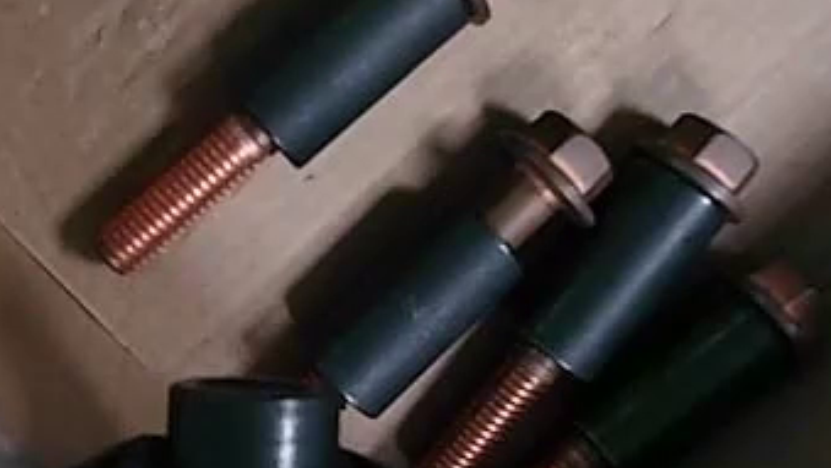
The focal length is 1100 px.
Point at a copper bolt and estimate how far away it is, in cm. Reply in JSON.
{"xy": [229, 153], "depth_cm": 15.8}
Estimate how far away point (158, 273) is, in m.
0.172
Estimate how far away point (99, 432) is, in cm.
15.2
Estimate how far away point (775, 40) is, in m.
0.173
